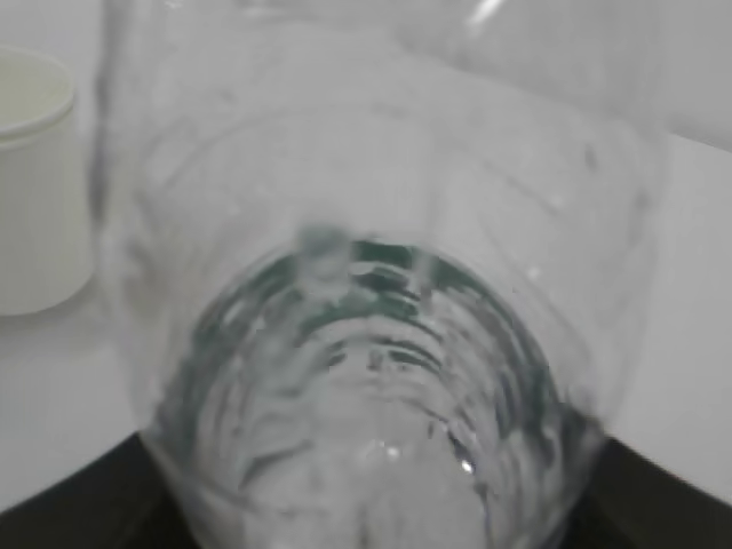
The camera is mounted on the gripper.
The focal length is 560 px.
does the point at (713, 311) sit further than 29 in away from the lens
nope

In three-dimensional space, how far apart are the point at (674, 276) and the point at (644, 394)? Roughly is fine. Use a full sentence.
The direct distance between the point at (674, 276) and the point at (644, 394) works out to 4 in.

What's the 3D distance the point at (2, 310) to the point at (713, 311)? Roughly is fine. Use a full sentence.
In the real scene, the point at (2, 310) and the point at (713, 311) are separated by 15 in, point to point.

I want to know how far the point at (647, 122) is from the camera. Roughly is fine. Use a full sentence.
Looking through the camera, the point at (647, 122) is about 17 in away.

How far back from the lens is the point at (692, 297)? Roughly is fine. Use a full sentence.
The range from the camera to the point at (692, 297) is 13 in.

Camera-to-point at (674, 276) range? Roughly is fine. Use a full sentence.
From the viewpoint of this photo, the point at (674, 276) is 13 in away.

